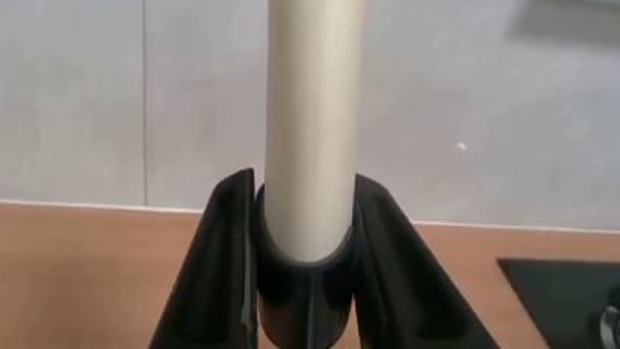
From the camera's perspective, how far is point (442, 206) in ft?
2.436

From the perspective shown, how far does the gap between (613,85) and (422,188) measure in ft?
0.856

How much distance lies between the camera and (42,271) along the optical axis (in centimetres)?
50.8

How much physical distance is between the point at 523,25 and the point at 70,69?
0.501m

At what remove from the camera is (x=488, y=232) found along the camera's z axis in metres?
0.786

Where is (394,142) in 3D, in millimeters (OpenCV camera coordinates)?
(106, -40, 657)

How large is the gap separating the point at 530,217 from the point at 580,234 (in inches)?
4.51

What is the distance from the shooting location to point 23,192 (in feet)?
1.980

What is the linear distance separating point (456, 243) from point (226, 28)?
448mm

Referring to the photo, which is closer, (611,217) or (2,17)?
(2,17)

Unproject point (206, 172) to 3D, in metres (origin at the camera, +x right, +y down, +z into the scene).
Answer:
(-0.134, -0.002, 0.637)

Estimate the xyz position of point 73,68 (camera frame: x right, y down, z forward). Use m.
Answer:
(-0.256, -0.115, 0.526)

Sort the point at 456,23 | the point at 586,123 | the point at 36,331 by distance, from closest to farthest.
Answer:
the point at 36,331 < the point at 456,23 < the point at 586,123

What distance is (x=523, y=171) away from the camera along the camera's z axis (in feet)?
2.387

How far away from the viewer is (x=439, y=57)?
596 mm

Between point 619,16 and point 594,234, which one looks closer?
point 619,16

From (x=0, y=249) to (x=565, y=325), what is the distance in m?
0.682

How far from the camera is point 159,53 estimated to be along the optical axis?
21.01 inches

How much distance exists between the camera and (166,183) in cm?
63.8

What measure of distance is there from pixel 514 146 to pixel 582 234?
10.04 inches

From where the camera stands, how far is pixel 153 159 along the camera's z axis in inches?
24.07

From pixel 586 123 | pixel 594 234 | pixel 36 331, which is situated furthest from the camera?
pixel 594 234

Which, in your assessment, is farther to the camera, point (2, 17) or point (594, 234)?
point (594, 234)
